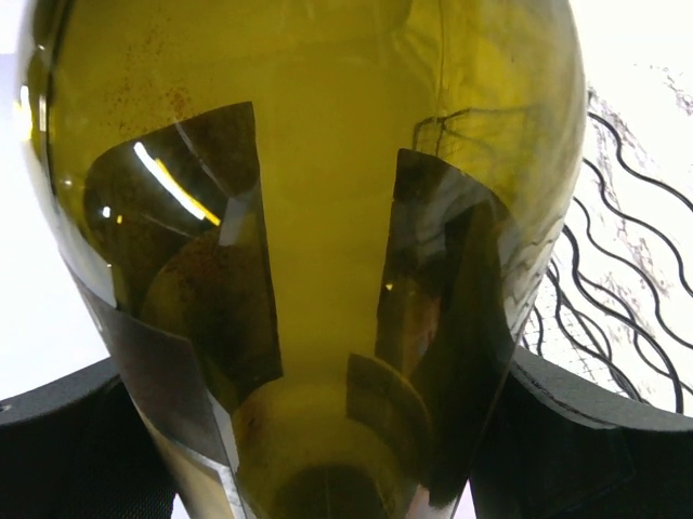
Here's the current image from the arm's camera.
Estimate the camera's range to the spot at pixel (24, 243). No need to be exact. Say it as you would aloud. Sixty centimetres.
Find the distance between the spot at pixel (658, 227) and the camera. No need to be exact. Say it as you would aloud. Thirty-five centimetres.
the spot at pixel (494, 469) or the spot at pixel (627, 390) nearer to camera The spot at pixel (494, 469).
Between the spot at pixel (653, 270) and the spot at pixel (55, 278), which is nearer the lens? The spot at pixel (653, 270).
